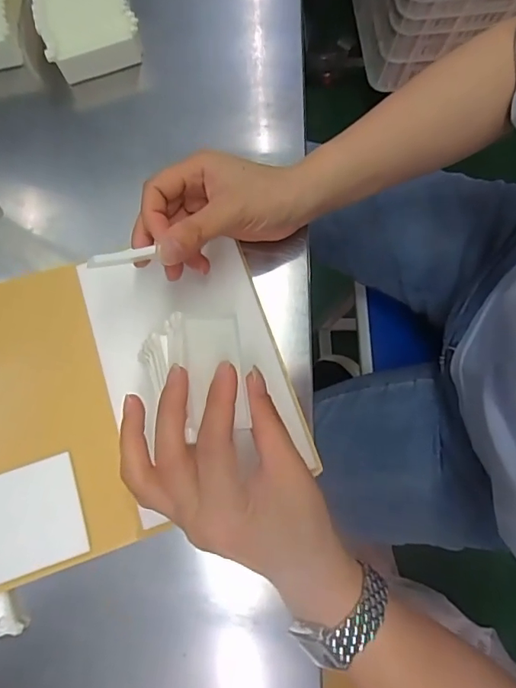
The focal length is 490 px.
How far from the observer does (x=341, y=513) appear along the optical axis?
1.784ft

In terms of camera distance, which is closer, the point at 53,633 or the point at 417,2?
the point at 53,633

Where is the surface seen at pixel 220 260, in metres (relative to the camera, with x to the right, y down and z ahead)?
(-0.031, -0.069, 0.387)

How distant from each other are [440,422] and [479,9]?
2.616 ft

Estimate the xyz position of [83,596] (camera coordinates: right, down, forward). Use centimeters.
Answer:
(-12.1, 17.2, 35.4)

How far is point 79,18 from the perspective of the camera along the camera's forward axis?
38.5cm

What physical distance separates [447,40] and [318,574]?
1.032 meters

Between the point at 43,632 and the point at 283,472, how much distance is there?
0.684 feet

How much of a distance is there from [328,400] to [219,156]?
13.72 inches

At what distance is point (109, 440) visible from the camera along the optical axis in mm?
367

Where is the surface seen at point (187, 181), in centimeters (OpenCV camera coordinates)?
(-5.0, -11.7, 33.6)

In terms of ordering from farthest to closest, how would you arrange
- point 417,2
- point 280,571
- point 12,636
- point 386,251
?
point 417,2
point 386,251
point 12,636
point 280,571

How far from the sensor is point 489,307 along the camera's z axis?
0.467m

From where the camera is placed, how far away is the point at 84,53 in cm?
38.8

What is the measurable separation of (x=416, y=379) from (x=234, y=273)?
291 mm

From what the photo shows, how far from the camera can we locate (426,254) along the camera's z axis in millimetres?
521

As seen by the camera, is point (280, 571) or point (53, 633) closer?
point (280, 571)

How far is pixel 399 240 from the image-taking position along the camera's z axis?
1.698 ft

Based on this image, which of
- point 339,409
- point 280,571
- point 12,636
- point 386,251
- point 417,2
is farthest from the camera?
point 417,2

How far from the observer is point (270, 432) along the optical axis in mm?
297

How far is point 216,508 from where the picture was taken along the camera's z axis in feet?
0.903

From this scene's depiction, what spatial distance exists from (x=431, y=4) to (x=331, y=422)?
0.780m

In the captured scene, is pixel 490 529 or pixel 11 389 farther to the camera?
pixel 490 529
